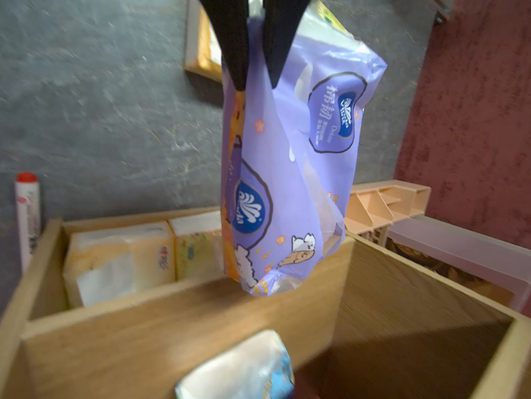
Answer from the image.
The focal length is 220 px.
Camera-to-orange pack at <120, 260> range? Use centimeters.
22.2 cm

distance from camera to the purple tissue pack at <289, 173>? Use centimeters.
10.8 cm

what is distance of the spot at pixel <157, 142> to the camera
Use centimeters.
28.1 cm

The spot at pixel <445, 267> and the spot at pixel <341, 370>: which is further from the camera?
The spot at pixel <445, 267>

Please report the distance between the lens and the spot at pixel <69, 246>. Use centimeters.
22.9 cm

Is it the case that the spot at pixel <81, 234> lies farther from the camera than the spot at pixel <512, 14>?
Nope

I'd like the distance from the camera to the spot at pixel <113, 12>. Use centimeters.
22.6 cm

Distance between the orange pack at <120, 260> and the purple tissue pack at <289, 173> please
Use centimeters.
20.8 cm

